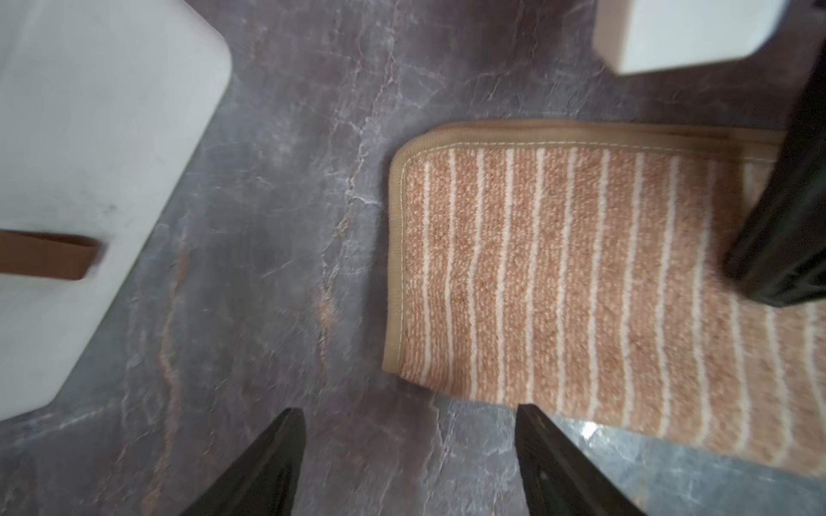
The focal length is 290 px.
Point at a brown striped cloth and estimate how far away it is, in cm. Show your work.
Position in the image: (563, 298)
Opposite edges: (603, 423), (617, 125)
Apparent size = √((617 − 603)² + (423 − 125)²) = 298 px
Real size ≈ 12.4 cm
Depth = focal length × real size ÷ apparent size = 290 × 12.4 ÷ 298 = 12.1 cm
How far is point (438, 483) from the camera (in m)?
0.145
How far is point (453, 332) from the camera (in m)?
0.142
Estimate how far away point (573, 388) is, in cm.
13.0
